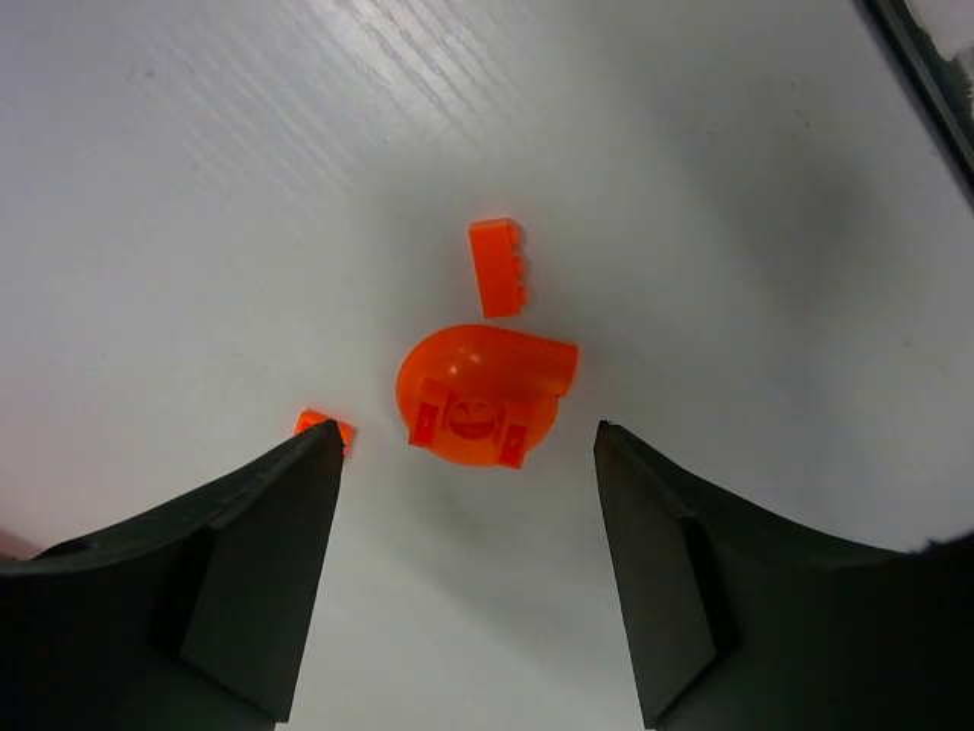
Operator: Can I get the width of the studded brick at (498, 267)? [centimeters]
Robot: Roughly 1.3 centimeters.
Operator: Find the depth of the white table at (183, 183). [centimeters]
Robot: Somewhere near 15.2 centimeters.
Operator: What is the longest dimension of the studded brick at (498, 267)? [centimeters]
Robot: Estimated 2.5 centimeters.
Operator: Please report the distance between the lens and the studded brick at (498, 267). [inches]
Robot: I'd estimate 5.9 inches.
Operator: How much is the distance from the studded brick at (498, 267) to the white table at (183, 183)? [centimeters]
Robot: I'd say 8.4 centimeters.
